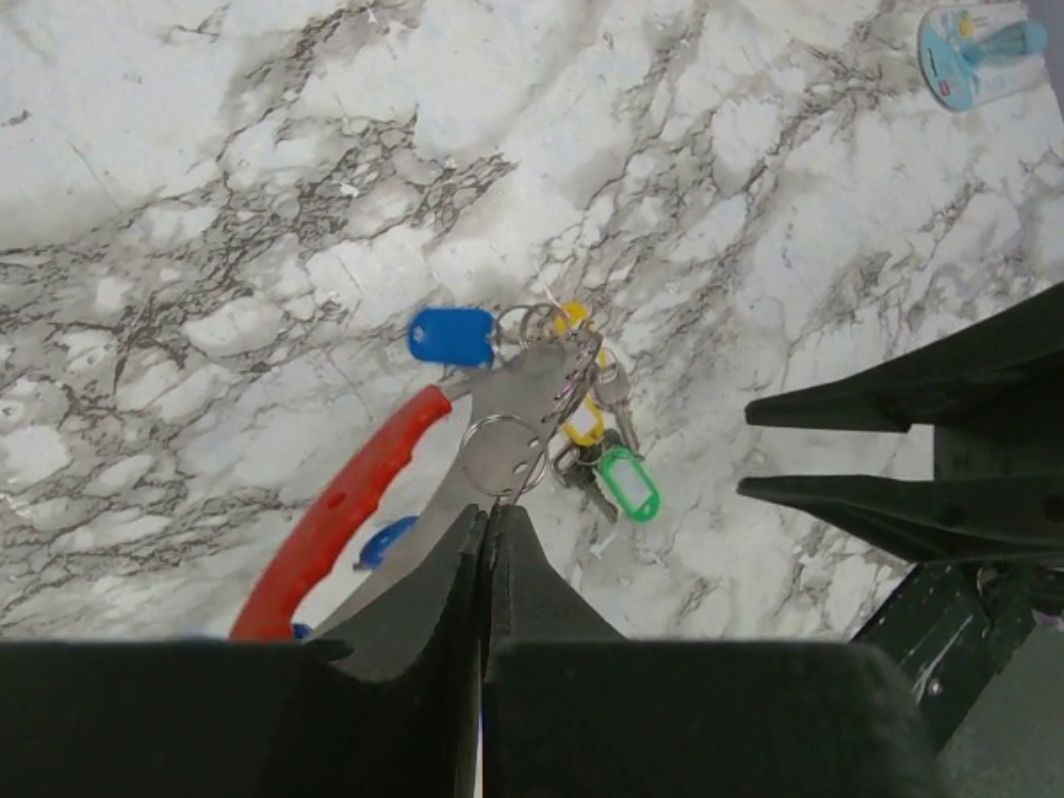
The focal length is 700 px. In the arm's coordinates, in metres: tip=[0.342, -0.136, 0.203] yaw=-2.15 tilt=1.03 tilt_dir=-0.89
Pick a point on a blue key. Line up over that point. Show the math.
Blue key: at (445, 336)
Going straight down, the gripper lands at: (321, 508)
Error right in the picture ≈ 0.056 m
Error up in the picture ≈ 0.082 m
Picture right, in the arm's axes = (cos(yaw), sin(yaw)) = (cos(-2.15), sin(-2.15)) = (-0.547, -0.837)
Picture up, in the arm's axes = (-sin(yaw), cos(yaw)) = (0.837, -0.547)
Move = error right × picture right + error up × picture up = 0.056 × (-0.547, -0.837) + 0.082 × (0.837, -0.547) = (0.038, -0.092) m
New position = tip + move = (0.342, -0.136) + (0.038, -0.092) = (0.380, -0.228) m
Distance to move = √(0.038² + (-0.092)²) = 0.100 m
Lined up before the move (within 0.02 m)? 0.100 ≥ 0.02, so no
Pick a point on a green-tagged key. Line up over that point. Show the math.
Green-tagged key: at (623, 474)
Going straight down, the gripper lands at: (321, 508)
Error right in the picture ≈ 0.162 m
Error up in the picture ≈ 0.015 m
Picture right, in the arm's axes = (cos(yaw), sin(yaw)) = (cos(-2.15), sin(-2.15)) = (-0.547, -0.837)
Picture up, in the arm's axes = (-sin(yaw), cos(yaw)) = (0.837, -0.547)
Move = error right × picture right + error up × picture up = 0.162 × (-0.547, -0.837) + 0.015 × (0.837, -0.547) = (-0.076, -0.144) m
New position = tip + move = (0.342, -0.136) + (-0.076, -0.144) = (0.266, -0.280) m
Distance to move = √((-0.076)² + (-0.144)²) = 0.163 m
Lined up before the move (within 0.02 m)? 0.163 ≥ 0.02, so no
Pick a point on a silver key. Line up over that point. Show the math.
Silver key: at (612, 385)
Going straight down, the gripper lands at: (321, 508)
Error right in the picture ≈ 0.156 m
Error up in the picture ≈ 0.065 m
Picture right, in the arm's axes = (cos(yaw), sin(yaw)) = (cos(-2.15), sin(-2.15)) = (-0.547, -0.837)
Picture up, in the arm's axes = (-sin(yaw), cos(yaw)) = (0.837, -0.547)
Move = error right × picture right + error up × picture up = 0.156 × (-0.547, -0.837) + 0.065 × (0.837, -0.547) = (-0.031, -0.166) m
New position = tip + move = (0.342, -0.136) + (-0.031, -0.166) = (0.311, -0.302) m
Distance to move = √((-0.031)² + (-0.166)²) = 0.169 m
Lined up before the move (within 0.02 m)? 0.169 ≥ 0.02, so no
